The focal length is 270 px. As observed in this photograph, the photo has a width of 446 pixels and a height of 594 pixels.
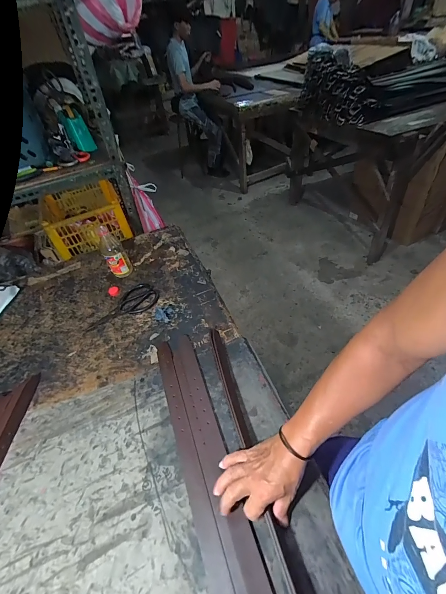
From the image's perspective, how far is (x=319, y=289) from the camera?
186.0 centimetres

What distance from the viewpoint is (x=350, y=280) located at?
6.197ft

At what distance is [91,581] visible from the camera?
410 millimetres

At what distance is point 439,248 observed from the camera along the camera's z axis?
204.6 cm

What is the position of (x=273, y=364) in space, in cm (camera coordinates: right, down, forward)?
(28.1, 37.1, 149.6)

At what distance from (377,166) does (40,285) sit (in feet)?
6.013

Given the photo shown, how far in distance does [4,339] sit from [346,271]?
6.436ft

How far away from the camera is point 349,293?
1808 mm

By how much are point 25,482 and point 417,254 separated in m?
2.499

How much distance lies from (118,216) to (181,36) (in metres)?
1.882

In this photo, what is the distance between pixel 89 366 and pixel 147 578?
0.426 meters

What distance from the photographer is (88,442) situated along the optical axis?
550mm

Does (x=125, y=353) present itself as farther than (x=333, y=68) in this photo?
No

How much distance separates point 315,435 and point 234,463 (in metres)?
0.152

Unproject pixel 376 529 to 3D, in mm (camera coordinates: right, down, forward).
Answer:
(154, 235, 273)

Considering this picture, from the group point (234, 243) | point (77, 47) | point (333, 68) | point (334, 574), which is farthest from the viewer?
point (234, 243)

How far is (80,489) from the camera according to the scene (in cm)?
49.5

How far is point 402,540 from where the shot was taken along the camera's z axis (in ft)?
0.758

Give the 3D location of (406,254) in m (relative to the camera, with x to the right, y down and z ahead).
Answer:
(1.401, -0.326, 2.067)

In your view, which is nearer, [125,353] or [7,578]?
[7,578]

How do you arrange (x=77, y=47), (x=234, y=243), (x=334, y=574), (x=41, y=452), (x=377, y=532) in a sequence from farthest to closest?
(x=234, y=243) → (x=77, y=47) → (x=41, y=452) → (x=334, y=574) → (x=377, y=532)

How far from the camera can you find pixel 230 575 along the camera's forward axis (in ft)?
1.302

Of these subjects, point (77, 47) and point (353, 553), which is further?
point (77, 47)
